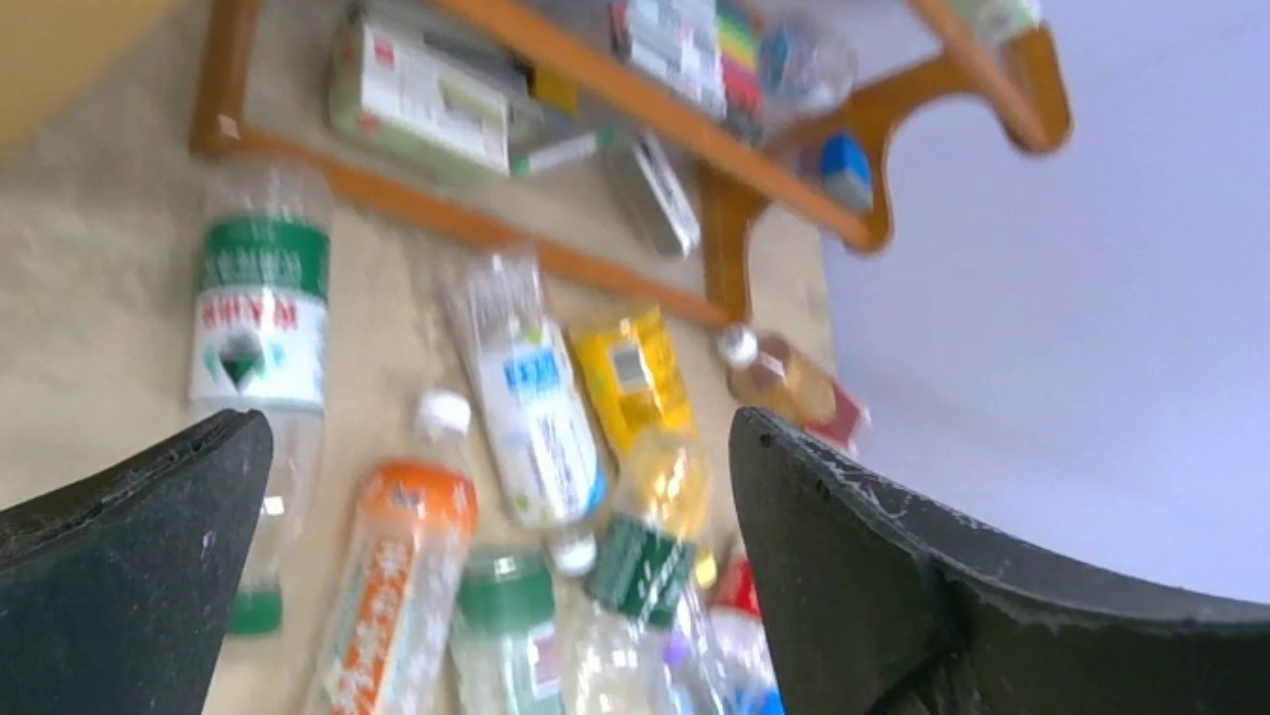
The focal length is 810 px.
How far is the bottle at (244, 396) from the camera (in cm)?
36.2
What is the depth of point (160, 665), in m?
0.10
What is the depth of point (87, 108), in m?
0.40
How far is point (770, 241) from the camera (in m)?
0.87
